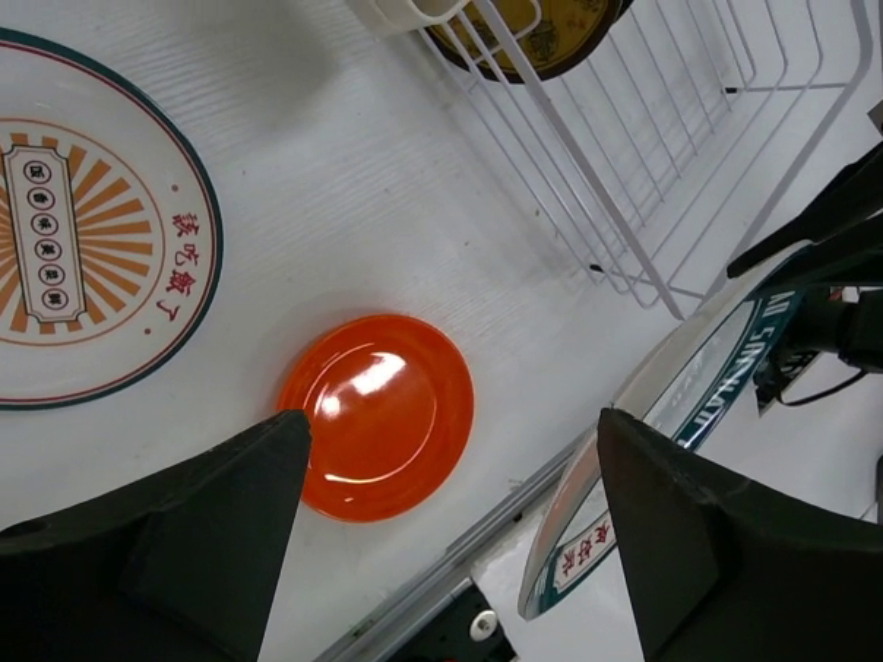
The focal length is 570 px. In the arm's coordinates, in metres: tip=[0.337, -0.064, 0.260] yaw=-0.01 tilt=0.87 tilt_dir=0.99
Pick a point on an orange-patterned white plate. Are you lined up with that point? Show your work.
Orange-patterned white plate: at (108, 203)
Going straight down, the gripper lands at: (252, 323)
Gap right in the image ≈ -0.069 m
Gap up in the image ≈ 0.069 m
Image right, in the arm's axes = (cos(yaw), sin(yaw)) = (cos(-0.01), sin(-0.01)) = (1.000, -0.010)
Image up, in the arm's axes = (-sin(yaw), cos(yaw)) = (0.010, 1.000)
Move = gap right · image right + gap up · image up = -0.069 · (1.000, -0.010) + 0.069 · (0.010, 1.000) = (-0.068, 0.070) m
Target = tip + move = (0.337, -0.064) + (-0.068, 0.070) = (0.269, 0.006) m
Distance to move = √((-0.068)² + 0.070²) = 0.098 m
Lined up (within 0.02 m)? 0.098 ≥ 0.02, so no
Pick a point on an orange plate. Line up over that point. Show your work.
Orange plate: at (382, 386)
Going straight down, the gripper lands at: (252, 323)
Gap right in the image ≈ 0.085 m
Gap up in the image ≈ -0.052 m
Image right, in the arm's axes = (cos(yaw), sin(yaw)) = (cos(-0.01), sin(-0.01)) = (1.000, -0.010)
Image up, in the arm's axes = (-sin(yaw), cos(yaw)) = (0.010, 1.000)
Move = gap right · image right + gap up · image up = 0.085 · (1.000, -0.010) + (-0.052) · (0.010, 1.000) = (0.084, -0.053) m
Target = tip + move = (0.337, -0.064) + (0.084, -0.053) = (0.421, -0.117) m
Distance to move = √(0.084² + (-0.053)²) = 0.099 m
Already lined up (within 0.02 m)? 0.099 ≥ 0.02, so no
